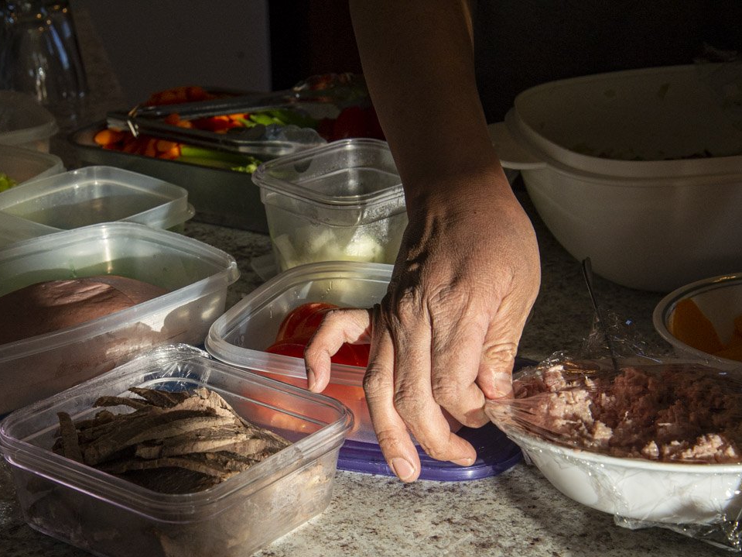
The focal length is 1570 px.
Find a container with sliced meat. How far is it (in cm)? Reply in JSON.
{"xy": [172, 464], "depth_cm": 80.2}
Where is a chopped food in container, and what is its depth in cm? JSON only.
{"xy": [39, 344], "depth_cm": 92.5}
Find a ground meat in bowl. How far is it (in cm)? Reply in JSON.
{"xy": [663, 413], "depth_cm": 80.7}
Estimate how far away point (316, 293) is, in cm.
102.4
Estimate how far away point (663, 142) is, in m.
1.189
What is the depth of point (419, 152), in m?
0.898
